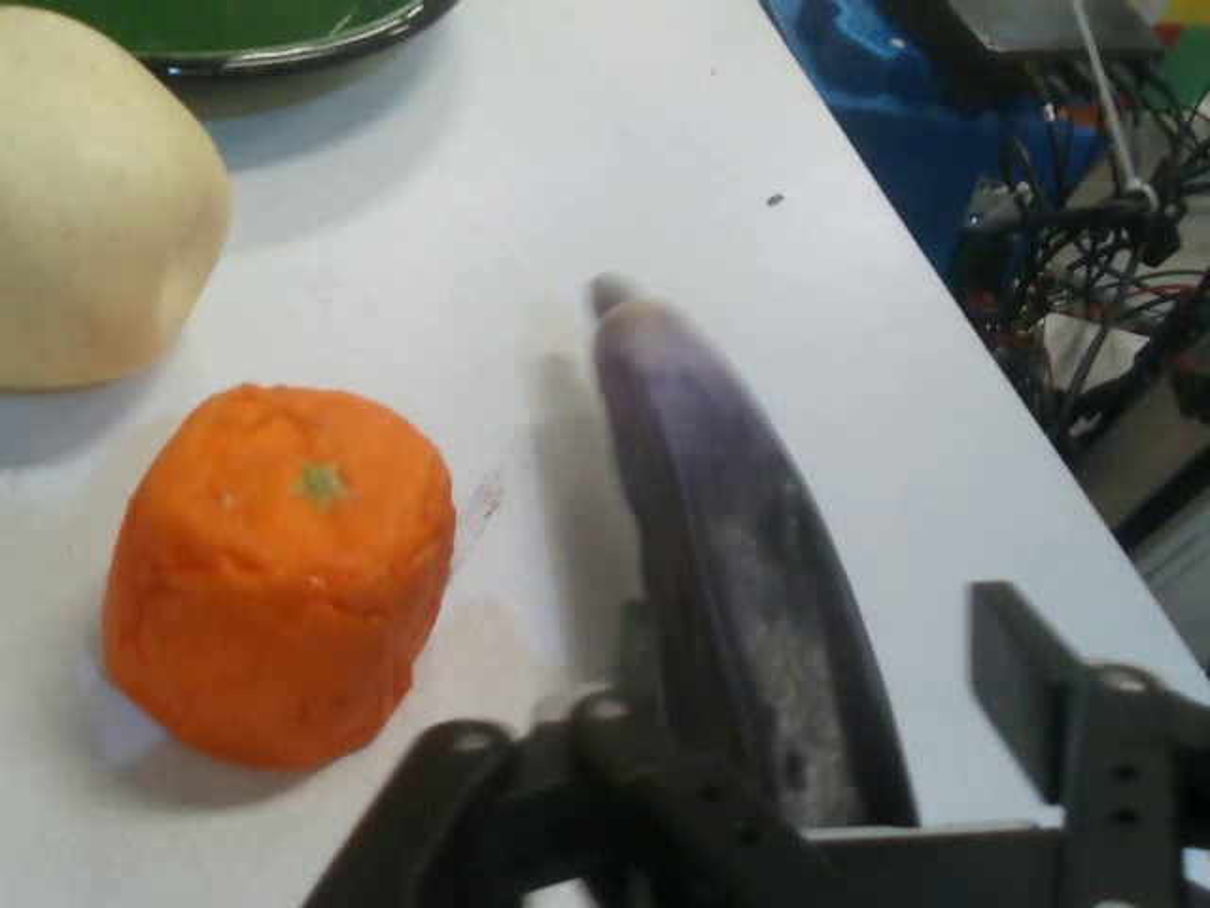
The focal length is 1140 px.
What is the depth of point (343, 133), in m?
0.331
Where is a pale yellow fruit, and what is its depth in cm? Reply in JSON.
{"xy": [84, 199], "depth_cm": 21.1}
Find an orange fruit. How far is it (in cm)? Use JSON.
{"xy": [286, 566], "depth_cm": 18.4}
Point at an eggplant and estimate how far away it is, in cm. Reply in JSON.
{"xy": [719, 475], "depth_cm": 23.0}
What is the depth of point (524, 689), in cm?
23.9
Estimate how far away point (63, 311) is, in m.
0.218
